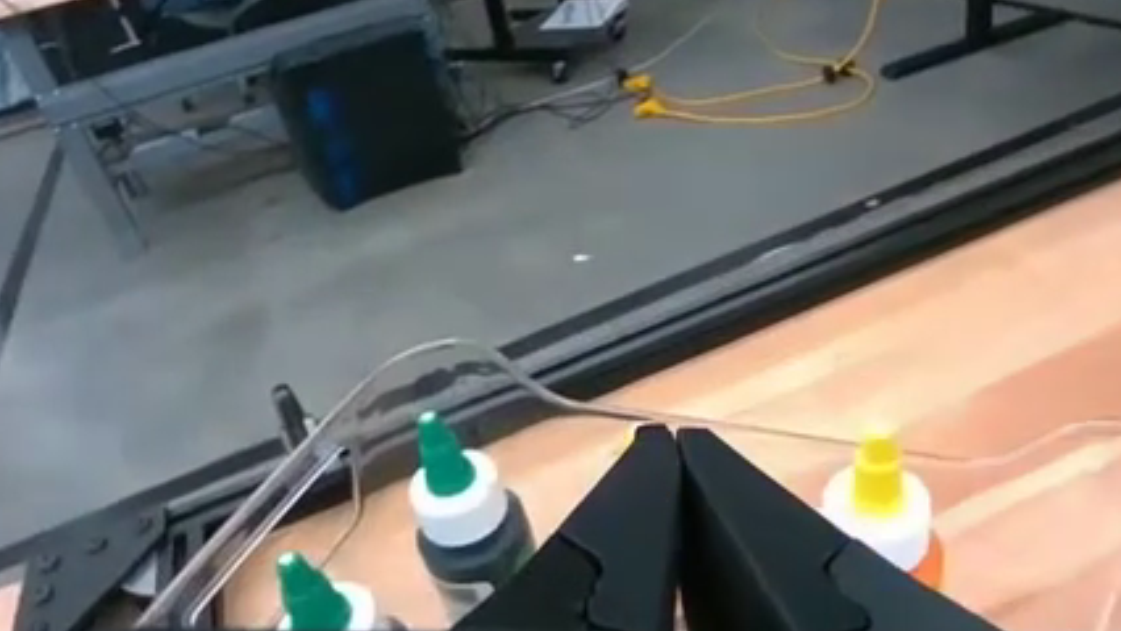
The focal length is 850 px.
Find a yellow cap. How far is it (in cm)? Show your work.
Position in the image: (877, 474)
Endpoints: (878, 429), (878, 514)
Apparent span = 514 − 429 = 85 px
Actual span ≈ 2.2 cm
Distance from the camera = focal length × actual span / apparent span = 850 × 2.2 / 85 = 22.0 cm
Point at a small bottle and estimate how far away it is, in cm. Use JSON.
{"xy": [327, 606], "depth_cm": 21.8}
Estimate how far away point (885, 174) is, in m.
2.290
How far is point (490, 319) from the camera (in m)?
2.078
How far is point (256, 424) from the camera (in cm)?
189.7
